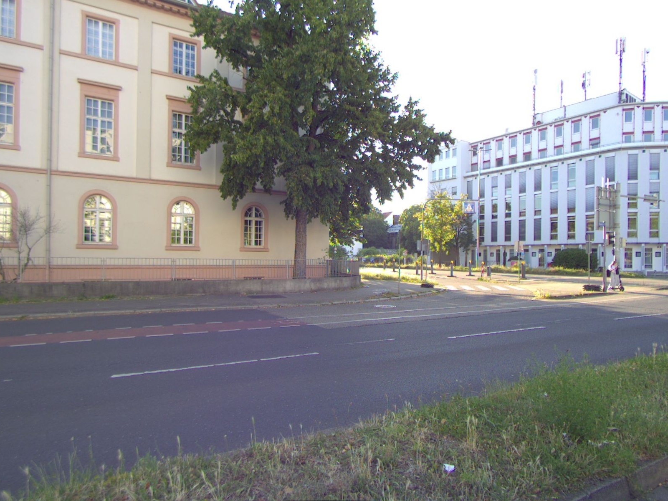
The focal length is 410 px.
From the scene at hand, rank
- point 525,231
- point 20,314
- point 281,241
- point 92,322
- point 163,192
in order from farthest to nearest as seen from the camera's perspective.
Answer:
point 525,231, point 281,241, point 163,192, point 20,314, point 92,322

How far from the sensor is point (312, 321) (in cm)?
988

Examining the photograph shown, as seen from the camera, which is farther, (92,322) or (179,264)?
(179,264)

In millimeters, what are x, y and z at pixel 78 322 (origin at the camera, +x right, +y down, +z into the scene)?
(-6032, 1625, 9645)

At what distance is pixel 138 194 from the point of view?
61.1 feet

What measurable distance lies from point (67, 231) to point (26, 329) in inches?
395

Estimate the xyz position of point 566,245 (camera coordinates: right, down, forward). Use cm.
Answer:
(3187, -64, 5652)

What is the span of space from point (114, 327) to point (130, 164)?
11995 millimetres

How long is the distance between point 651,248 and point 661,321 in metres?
55.6

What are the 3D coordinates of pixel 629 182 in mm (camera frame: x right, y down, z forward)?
(38205, -8433, 53511)

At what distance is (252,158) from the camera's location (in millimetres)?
15934

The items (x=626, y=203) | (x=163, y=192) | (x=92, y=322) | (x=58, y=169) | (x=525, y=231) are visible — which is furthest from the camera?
(x=525, y=231)

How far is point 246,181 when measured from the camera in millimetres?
16637

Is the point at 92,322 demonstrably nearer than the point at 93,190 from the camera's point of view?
Yes

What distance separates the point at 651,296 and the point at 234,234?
60.7ft

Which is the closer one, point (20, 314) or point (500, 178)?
point (20, 314)

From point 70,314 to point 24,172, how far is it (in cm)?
926

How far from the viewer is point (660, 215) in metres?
52.7

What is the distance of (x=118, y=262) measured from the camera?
59.4 feet

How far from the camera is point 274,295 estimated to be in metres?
15.9

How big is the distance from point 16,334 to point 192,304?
5.25m

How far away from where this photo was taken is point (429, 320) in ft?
32.7

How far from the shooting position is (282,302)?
14337mm
